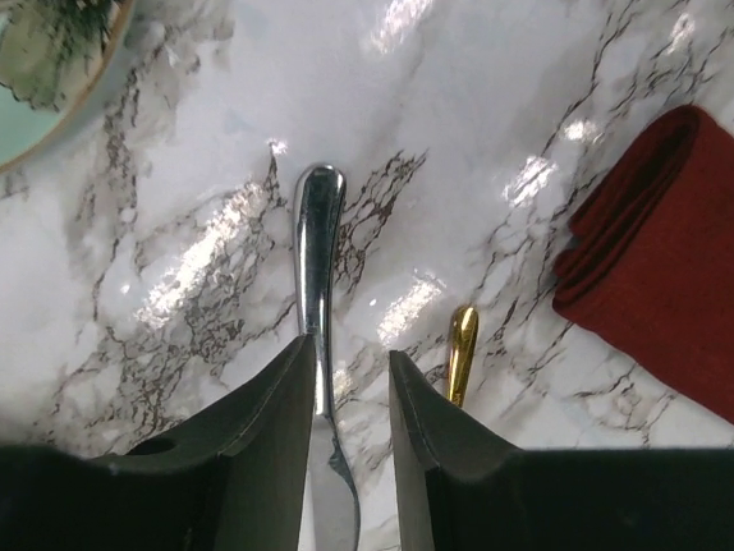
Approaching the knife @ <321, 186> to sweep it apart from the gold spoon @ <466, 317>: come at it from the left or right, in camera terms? right
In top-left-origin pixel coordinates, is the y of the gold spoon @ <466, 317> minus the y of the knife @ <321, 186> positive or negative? positive
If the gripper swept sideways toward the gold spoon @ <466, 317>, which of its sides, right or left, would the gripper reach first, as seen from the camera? left
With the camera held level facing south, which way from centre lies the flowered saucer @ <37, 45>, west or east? east
